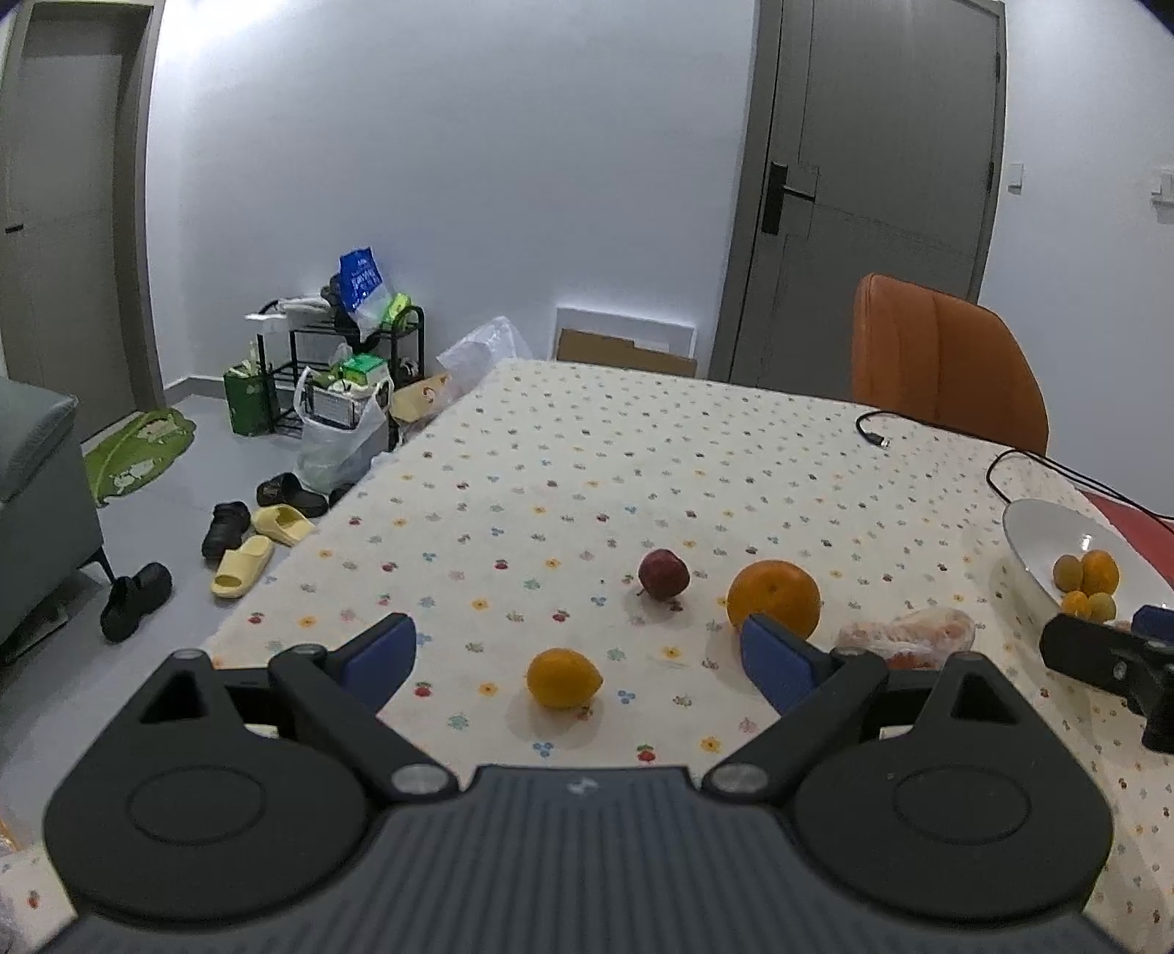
- What does the dark red fruit seen at (662, 571) measure across? No need to be exact.
- 0.02 metres
- Give the depth of the large orange seen at (772, 588) relative to the camera.
[A] 0.22 metres [B] 0.34 metres
- A
- Is the dark red fruit seen at (662, 571) nearer to the camera than the white plate, or the other way round?
[A] the dark red fruit [B] the white plate
- A
